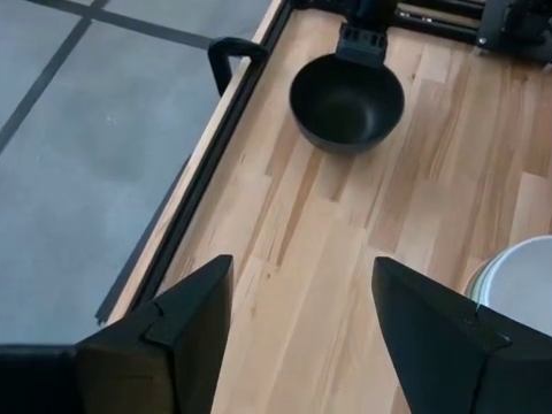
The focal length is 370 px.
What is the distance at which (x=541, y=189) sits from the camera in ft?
1.668

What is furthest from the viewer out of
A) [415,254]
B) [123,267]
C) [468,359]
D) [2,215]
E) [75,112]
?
[75,112]

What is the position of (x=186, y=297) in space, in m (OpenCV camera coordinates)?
(-0.018, 0.019, 0.077)

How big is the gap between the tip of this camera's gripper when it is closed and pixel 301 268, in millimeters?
390

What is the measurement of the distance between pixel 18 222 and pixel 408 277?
5.866 ft

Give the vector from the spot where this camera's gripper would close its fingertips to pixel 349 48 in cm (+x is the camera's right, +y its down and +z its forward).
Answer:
(7.3, -19.9, 31.3)

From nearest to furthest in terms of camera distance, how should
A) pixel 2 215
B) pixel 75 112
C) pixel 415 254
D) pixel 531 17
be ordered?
pixel 415 254 < pixel 531 17 < pixel 2 215 < pixel 75 112

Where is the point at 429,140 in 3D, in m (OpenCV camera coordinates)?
(0.227, -0.097, 0.548)

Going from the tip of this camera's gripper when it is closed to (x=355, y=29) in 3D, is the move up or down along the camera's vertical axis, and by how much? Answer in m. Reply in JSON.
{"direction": "up", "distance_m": 0.222}

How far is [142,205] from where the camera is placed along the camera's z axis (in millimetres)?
1499

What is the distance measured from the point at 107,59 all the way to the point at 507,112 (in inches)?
70.62

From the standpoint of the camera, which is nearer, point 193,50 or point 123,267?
point 123,267

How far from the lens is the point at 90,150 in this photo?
1610mm

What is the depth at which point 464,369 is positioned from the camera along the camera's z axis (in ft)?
0.215

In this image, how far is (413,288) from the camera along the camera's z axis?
83 mm

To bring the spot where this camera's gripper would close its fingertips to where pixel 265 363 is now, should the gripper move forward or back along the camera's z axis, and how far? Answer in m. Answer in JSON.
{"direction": "forward", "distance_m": 0.345}

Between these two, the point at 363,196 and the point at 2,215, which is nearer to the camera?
the point at 363,196

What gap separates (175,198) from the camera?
531 millimetres

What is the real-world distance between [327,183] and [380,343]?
0.224 meters

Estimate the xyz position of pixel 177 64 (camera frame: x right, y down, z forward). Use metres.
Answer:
(-0.462, -0.667, 1.750)

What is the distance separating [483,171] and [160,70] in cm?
159.3

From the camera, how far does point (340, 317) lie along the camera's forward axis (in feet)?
1.533

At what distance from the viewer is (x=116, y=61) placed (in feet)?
5.859

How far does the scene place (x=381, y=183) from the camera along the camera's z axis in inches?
20.85

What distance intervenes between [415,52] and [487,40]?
0.105 metres

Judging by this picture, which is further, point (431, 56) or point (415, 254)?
point (431, 56)

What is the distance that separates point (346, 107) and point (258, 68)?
164 mm
